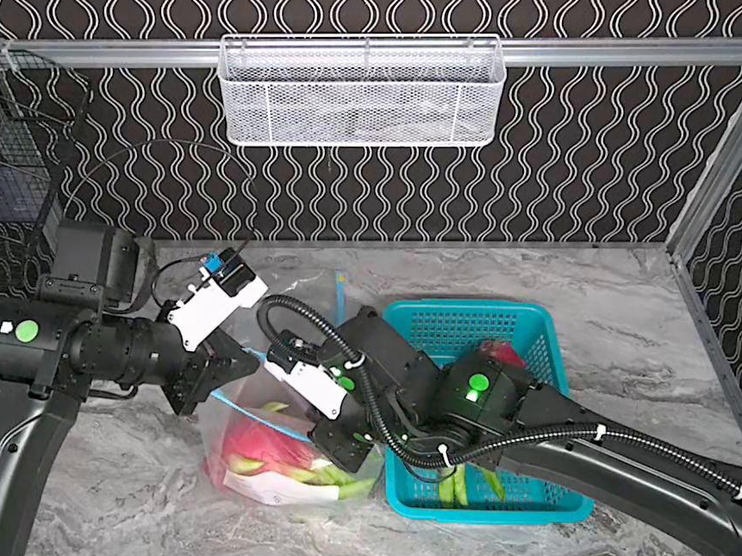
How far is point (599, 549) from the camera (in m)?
0.87
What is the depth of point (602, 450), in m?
0.47
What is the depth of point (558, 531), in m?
0.89
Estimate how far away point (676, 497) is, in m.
0.45
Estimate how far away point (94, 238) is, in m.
0.50
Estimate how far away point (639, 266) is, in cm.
119.9
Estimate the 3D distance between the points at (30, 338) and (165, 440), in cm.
56.4
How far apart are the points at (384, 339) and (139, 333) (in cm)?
20.9
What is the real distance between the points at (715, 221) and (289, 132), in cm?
80.3
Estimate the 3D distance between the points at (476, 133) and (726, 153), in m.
0.48
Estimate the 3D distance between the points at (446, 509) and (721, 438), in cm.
44.5
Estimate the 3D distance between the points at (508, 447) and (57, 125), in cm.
94.7
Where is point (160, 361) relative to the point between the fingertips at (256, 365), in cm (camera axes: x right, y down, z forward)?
-6.9, -1.2, -10.6
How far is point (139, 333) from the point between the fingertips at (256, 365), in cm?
14.8
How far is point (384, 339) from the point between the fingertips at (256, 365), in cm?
18.9
